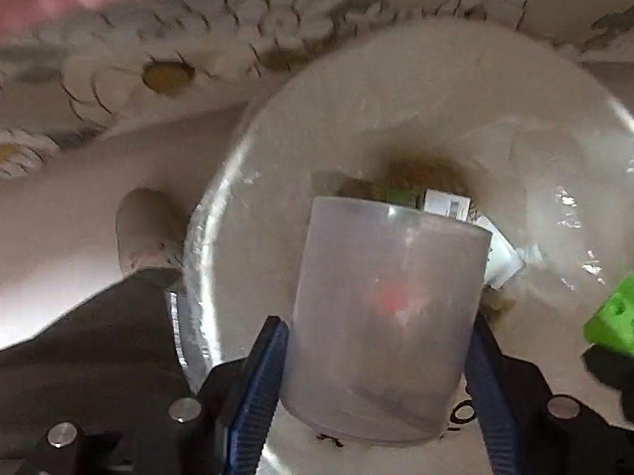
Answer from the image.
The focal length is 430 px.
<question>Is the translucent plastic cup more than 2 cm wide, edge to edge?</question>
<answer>yes</answer>
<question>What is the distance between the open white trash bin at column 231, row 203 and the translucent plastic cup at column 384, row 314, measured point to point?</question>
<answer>Close to 10.3 cm.</answer>
